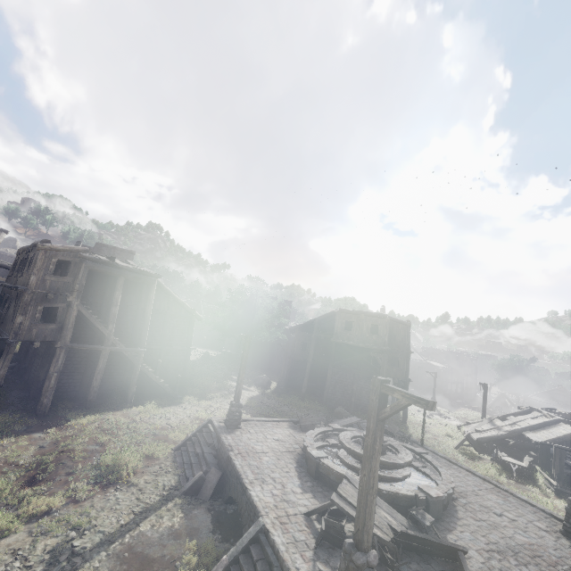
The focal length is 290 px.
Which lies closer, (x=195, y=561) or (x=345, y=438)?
(x=195, y=561)

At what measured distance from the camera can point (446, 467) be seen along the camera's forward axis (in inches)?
567

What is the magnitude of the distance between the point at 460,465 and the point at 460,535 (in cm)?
663

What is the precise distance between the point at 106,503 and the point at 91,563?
2534 millimetres

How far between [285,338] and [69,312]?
25312mm

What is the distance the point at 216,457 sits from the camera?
1293 centimetres

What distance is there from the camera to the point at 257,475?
35.1 ft

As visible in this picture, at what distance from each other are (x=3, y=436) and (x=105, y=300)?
30.4 feet

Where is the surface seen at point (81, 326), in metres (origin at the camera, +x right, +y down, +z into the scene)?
(-13.96, 2.78, 19.55)

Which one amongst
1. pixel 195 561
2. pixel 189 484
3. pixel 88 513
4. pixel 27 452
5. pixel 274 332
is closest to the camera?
pixel 195 561

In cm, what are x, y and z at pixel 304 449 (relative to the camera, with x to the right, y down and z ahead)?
(83, 712, 1241)

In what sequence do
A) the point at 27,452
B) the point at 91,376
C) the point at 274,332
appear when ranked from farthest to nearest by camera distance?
the point at 274,332 → the point at 91,376 → the point at 27,452

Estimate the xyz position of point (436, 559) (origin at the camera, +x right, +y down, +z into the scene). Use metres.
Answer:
(4.19, 7.60, 7.91)

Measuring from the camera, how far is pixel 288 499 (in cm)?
953

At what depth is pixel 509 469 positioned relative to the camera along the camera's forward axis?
63.8ft

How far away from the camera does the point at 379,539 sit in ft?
25.0

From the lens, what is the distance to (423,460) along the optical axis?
1329 cm

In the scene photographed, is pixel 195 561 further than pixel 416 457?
No

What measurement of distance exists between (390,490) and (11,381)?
77.0 feet

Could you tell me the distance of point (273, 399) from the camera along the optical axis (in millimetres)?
27422

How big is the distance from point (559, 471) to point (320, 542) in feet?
61.8

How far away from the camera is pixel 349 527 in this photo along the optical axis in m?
8.62

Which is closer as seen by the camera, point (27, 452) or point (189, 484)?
point (189, 484)
